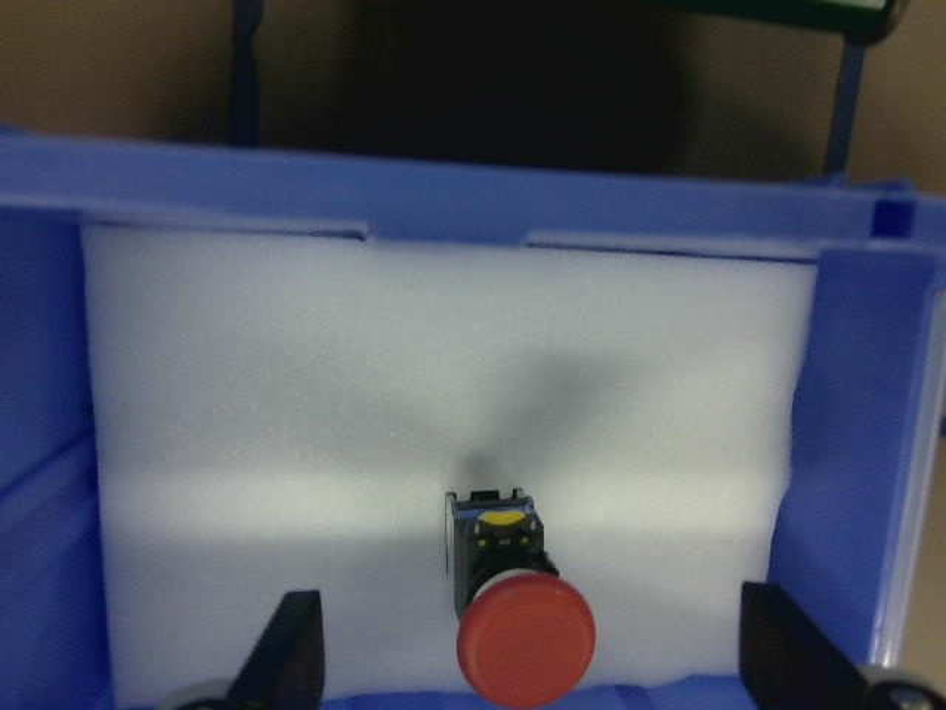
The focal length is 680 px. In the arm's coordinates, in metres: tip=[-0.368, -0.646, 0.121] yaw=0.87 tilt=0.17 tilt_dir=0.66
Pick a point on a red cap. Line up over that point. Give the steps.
Red cap: pixel (526, 629)
Spot straight below the gripper: (484, 516)
Error right in the image ~ 0.005 m
Error up in the image ~ -0.017 m
Image right, in the arm's axes = (cos(yaw), sin(yaw)) = (cos(0.87), sin(0.87)) = (0.645, 0.764)
Image up, in the arm's axes = (-sin(yaw), cos(yaw)) = (-0.764, 0.645)
Move = error right * image right + error up * image up = 0.005 * (0.645, 0.764) + (-0.017) * (-0.764, 0.645) = (0.016, -0.007) m
New position = tip + move = (-0.368, -0.646) + (0.016, -0.007) = (-0.352, -0.653) m
Length of the move = sqrt(0.016**2 + (-0.007)**2) = 0.017 m
Lined up to begin with (within 0.02 m)? 0.017 < 0.02, so yes
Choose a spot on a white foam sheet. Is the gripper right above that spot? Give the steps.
White foam sheet: pixel (297, 391)
Spot straight below the gripper: (484, 516)
Error right in the image ~ -0.059 m
Error up in the image ~ 0.036 m
Image right, in the arm's axes = (cos(yaw), sin(yaw)) = (cos(0.87), sin(0.87)) = (0.645, 0.764)
Image up, in the arm's axes = (-sin(yaw), cos(yaw)) = (-0.764, 0.645)
Move = error right * image right + error up * image up = -0.059 * (0.645, 0.764) + 0.036 * (-0.764, 0.645) = (-0.066, -0.022) m
New position = tip + move = (-0.368, -0.646) + (-0.066, -0.022) = (-0.434, -0.668) m
Length of the move = sqrt((-0.066)**2 + (-0.022)**2) = 0.070 m
Lined up (within 0.02 m)? 0.070 >= 0.02, so no
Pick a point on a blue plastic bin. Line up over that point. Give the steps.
Blue plastic bin: pixel (846, 539)
Spot straight below the gripper: (484, 516)
Error right in the image ~ 0.132 m
Error up in the image ~ -0.020 m
Image right, in the arm's axes = (cos(yaw), sin(yaw)) = (cos(0.87), sin(0.87)) = (0.645, 0.764)
Image up, in the arm's axes = (-sin(yaw), cos(yaw)) = (-0.764, 0.645)
Move = error right * image right + error up * image up = 0.132 * (0.645, 0.764) + (-0.020) * (-0.764, 0.645) = (0.100, 0.088) m
New position = tip + move = (-0.368, -0.646) + (0.100, 0.088) = (-0.268, -0.558) m
Length of the move = sqrt(0.100**2 + 0.088**2) = 0.133 m
Lined up to begin with (within 0.02 m)? 0.133 >= 0.02, so no
